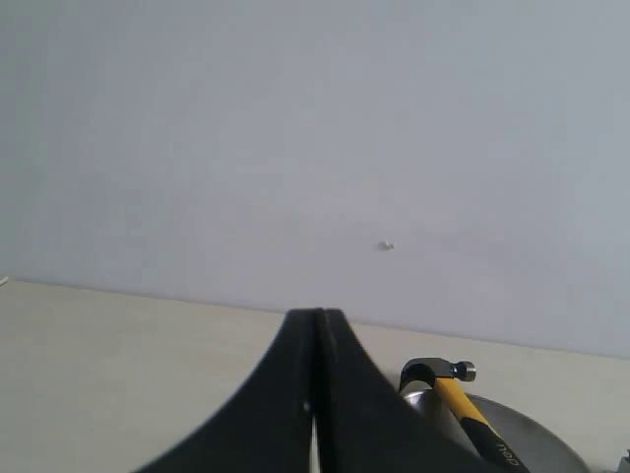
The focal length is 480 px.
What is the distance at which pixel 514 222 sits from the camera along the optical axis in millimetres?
678

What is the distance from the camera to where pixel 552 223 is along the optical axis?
68.0cm

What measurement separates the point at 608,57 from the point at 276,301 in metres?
0.540

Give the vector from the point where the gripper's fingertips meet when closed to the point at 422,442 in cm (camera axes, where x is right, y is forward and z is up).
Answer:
(1.3, -5.4, 0.1)

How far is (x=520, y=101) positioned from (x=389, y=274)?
288mm

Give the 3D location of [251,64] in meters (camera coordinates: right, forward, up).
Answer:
(-0.076, 0.599, 0.184)

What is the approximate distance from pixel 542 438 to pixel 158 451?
0.377m

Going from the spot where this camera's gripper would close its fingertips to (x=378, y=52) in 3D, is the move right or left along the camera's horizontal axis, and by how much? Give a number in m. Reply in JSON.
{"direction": "right", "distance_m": 0.079}

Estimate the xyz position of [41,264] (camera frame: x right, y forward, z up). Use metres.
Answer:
(-0.371, 0.669, -0.069)

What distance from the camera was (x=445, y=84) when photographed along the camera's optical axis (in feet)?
2.025

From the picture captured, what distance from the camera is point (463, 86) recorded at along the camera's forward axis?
2.031ft

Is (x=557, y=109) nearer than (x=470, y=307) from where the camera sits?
Yes

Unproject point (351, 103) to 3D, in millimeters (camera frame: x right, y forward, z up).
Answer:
(50, 619, 141)

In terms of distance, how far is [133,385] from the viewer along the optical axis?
494mm

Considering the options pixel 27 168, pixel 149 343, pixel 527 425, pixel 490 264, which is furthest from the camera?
pixel 490 264

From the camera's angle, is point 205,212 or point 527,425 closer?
point 527,425

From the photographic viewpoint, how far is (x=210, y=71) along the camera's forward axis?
0.600m

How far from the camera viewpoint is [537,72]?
0.618 metres

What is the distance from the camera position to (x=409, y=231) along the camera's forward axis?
67.6 centimetres

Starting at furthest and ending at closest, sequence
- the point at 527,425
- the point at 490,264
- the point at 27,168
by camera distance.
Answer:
1. the point at 490,264
2. the point at 27,168
3. the point at 527,425

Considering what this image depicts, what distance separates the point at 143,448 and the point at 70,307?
272mm

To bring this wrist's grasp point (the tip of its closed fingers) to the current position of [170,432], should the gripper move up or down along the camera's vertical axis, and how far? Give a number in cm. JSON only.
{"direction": "down", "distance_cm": 16.5}

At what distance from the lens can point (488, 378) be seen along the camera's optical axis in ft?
2.016

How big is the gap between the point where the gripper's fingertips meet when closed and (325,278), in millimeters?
576

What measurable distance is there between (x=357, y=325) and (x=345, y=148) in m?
0.255

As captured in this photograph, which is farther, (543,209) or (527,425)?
(543,209)

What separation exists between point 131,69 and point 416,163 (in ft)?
1.245
